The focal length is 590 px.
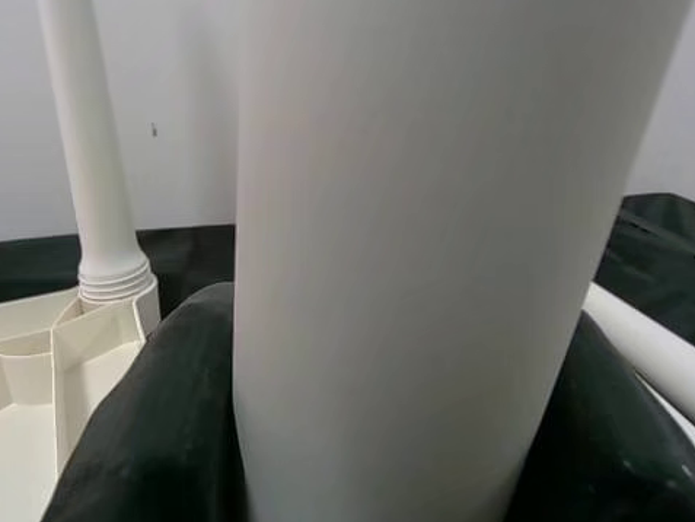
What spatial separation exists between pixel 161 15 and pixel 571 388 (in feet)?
1.79

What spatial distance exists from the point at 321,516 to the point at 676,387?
0.34 metres

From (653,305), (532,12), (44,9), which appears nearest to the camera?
(532,12)

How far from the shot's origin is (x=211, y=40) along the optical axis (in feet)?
1.73

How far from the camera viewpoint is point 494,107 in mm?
53

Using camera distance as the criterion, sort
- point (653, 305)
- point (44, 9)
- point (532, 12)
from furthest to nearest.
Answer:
point (653, 305) → point (44, 9) → point (532, 12)

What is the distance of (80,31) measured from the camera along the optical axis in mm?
349

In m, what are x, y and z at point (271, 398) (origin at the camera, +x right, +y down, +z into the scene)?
(-0.008, 0.014, 0.059)

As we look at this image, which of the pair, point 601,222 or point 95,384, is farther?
point 95,384

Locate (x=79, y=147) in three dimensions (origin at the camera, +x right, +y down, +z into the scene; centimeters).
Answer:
(-17.8, -7.5, 37.4)

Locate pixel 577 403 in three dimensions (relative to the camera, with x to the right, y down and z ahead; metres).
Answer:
(0.023, 0.014, 0.061)

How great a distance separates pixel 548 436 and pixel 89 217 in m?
0.39

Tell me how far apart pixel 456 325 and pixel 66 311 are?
42.2 centimetres

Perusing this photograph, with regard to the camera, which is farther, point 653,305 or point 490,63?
point 653,305

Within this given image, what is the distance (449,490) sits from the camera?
2.36 inches

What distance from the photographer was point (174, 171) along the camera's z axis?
571 millimetres

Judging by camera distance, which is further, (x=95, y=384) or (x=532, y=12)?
(x=95, y=384)

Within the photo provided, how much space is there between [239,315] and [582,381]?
3.6 cm

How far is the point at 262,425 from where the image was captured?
61 millimetres

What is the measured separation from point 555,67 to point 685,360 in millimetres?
360

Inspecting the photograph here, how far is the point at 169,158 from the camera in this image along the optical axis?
56.5 centimetres

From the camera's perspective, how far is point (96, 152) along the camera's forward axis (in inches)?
14.83

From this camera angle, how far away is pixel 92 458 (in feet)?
0.18
